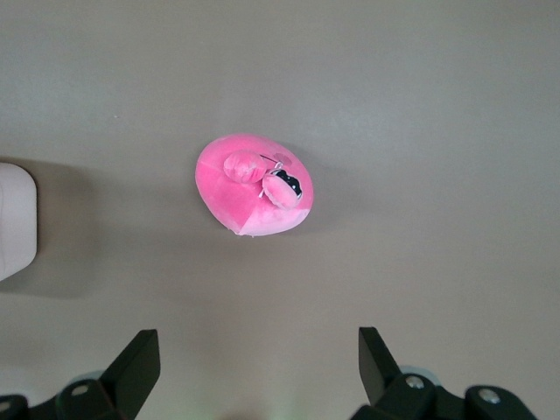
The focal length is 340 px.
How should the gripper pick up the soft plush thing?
Open the jaws around its rounded body and close them gently, since it is soft and will squash.
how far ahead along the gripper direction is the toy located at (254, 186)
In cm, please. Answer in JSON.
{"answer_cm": 29.5}
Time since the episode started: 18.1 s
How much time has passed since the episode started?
18.1 seconds
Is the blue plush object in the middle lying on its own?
The plush object is pink, not blue, and nothing is touching it.
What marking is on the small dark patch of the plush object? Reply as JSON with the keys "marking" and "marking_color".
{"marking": "spots", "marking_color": "white"}
